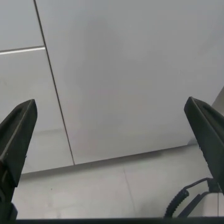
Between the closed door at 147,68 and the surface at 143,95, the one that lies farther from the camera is the surface at 143,95.
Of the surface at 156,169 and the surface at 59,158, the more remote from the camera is the surface at 156,169.
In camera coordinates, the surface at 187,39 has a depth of 37.8 cm.
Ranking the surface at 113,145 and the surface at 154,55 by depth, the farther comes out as the surface at 113,145.
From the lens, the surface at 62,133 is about 50.1 cm away.
